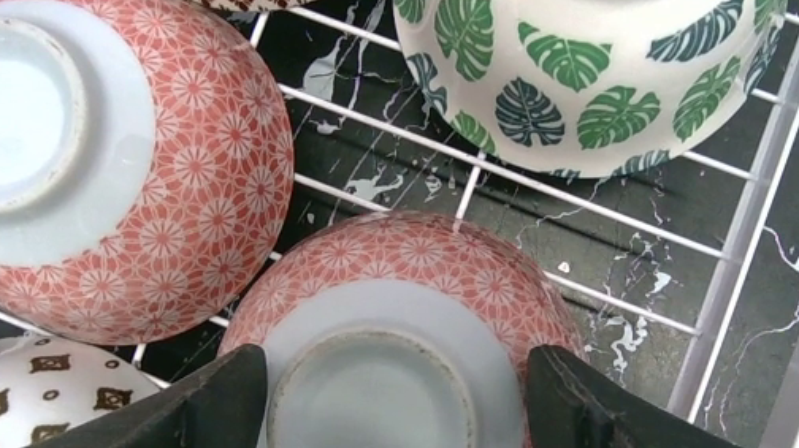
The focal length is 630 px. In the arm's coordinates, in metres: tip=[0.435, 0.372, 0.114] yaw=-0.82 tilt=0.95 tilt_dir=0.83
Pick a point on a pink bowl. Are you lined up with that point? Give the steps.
Pink bowl: at (398, 268)
Where the gripper would land if lowered vertically: (396, 356)
Gap right in the picture ≈ 0.000 m
Gap up in the picture ≈ 0.022 m
Picture right, in the arm's axes = (cos(yaw), sin(yaw)) = (cos(-0.82), sin(-0.82)) = (0.682, -0.731)
Picture up, in the arm's axes = (-sin(yaw), cos(yaw)) = (0.731, 0.682)
Move = gap right × picture right + gap up × picture up = 0.000 × (0.682, -0.731) + 0.022 × (0.731, 0.682) = (0.016, 0.015) m
New position = tip + move = (0.435, 0.372) + (0.016, 0.015) = (0.451, 0.387) m
Length of the move = √(0.016² + 0.015²) = 0.022 m
Lined up (within 0.02 m)? 0.022 ≥ 0.02, so no
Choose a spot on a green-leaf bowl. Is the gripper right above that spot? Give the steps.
Green-leaf bowl: at (588, 10)
Where the gripper would land if lowered vertically: (396, 356)
Gap right in the picture ≈ 0.047 m
Gap up in the picture ≈ 0.084 m
Picture right, in the arm's axes = (cos(yaw), sin(yaw)) = (cos(-0.82), sin(-0.82)) = (0.682, -0.731)
Picture up, in the arm's axes = (-sin(yaw), cos(yaw)) = (0.731, 0.682)
Move = gap right × picture right + gap up × picture up = 0.047 × (0.682, -0.731) + 0.084 × (0.731, 0.682) = (0.093, 0.023) m
New position = tip + move = (0.435, 0.372) + (0.093, 0.023) = (0.528, 0.395) m
Length of the move = √(0.093² + 0.023²) = 0.096 m
Lined up (within 0.02 m)? 0.096 ≥ 0.02, so no
